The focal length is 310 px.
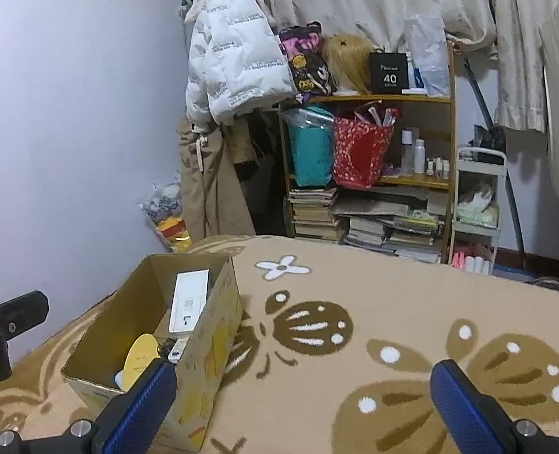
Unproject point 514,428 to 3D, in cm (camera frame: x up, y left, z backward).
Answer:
(-5.1, -6.2, -5.2)

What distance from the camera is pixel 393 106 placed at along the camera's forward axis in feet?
3.382

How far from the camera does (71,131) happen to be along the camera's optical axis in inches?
41.84

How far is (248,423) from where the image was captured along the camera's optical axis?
0.969 feet

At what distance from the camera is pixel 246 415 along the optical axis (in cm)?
30.5

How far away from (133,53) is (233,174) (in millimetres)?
826

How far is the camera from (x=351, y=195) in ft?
4.328

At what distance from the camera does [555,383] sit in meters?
0.238

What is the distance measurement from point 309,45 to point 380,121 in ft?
1.386

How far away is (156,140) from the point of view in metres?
1.419

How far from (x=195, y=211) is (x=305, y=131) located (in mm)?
587

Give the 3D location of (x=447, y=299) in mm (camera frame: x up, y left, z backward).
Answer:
(-112, -275, -446)

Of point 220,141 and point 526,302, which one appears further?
point 220,141

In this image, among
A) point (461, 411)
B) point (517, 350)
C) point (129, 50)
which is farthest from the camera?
point (129, 50)

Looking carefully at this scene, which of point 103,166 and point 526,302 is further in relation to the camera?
point 103,166

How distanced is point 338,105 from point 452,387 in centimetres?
122.3

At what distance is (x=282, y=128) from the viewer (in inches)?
49.82

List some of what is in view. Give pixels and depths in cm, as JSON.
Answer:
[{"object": "white puffer jacket", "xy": [234, 65], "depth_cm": 92.1}]
